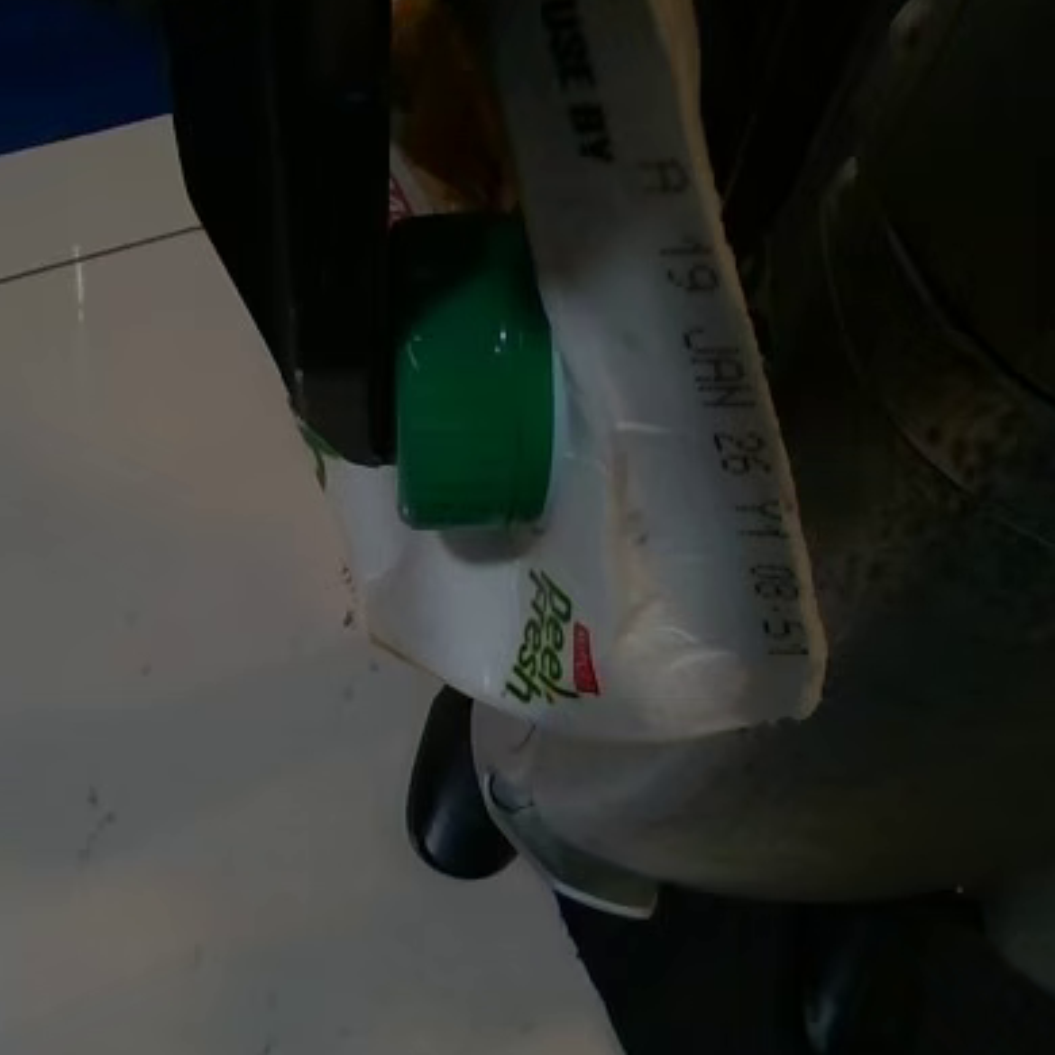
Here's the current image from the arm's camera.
What's the depth of the white carton located at (650,466) in this frame?
1) 3.2 inches 2) 6.3 inches
1

Ignore everything else; how wide is the green screw cap located at (469,409)?
1) 0.5 inches 2) 2.8 inches 3) 1.5 inches 4) 0.9 inches
1

how long is the green screw cap located at (469,409)
1) 0.5 inches 2) 1.0 inches
2

Distance between the green screw cap located at (469,409) and the white carton located at (650,466) please
0.6 inches

